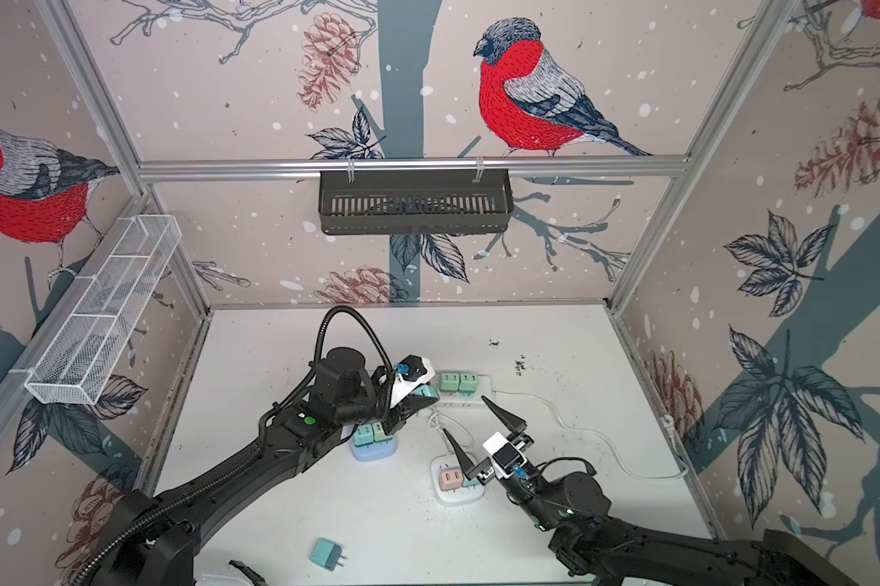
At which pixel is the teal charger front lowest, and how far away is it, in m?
(329, 555), 0.794 m
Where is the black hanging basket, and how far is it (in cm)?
(391, 201), 107.1 cm
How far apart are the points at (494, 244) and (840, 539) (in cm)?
83.8
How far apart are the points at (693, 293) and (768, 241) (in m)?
0.211
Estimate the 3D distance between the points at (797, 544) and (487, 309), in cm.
86.5
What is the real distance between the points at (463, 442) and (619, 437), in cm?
34.7
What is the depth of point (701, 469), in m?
0.940
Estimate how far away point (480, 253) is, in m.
1.163
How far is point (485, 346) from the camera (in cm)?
114.0
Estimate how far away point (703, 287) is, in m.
0.929
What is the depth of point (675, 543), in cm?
53.1
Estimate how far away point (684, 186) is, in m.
0.963
